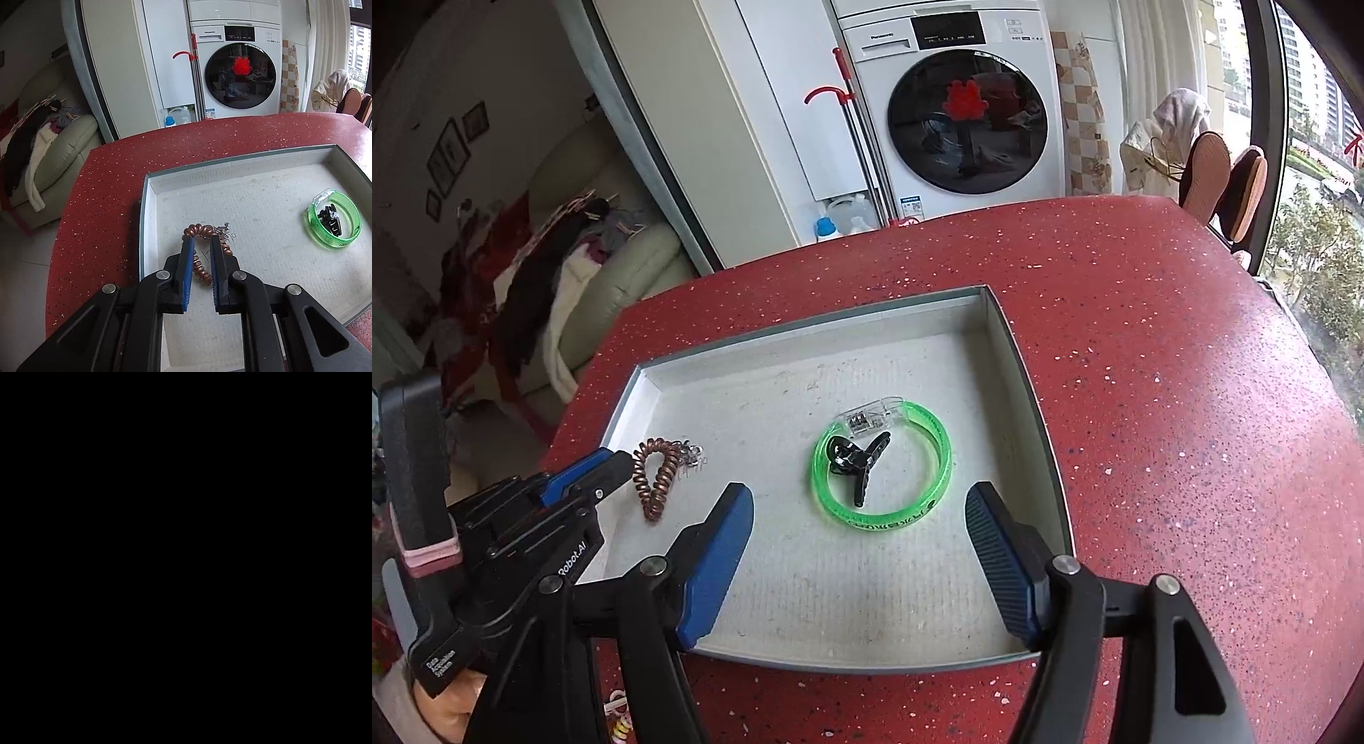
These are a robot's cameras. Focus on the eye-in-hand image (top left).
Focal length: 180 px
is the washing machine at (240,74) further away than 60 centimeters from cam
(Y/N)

Y

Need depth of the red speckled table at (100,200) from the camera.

25.5 centimeters

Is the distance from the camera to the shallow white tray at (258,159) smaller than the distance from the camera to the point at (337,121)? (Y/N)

Y

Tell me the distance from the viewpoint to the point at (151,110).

88.2 centimeters

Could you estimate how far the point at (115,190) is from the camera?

26.2 centimeters

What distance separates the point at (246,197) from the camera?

20.2 centimeters

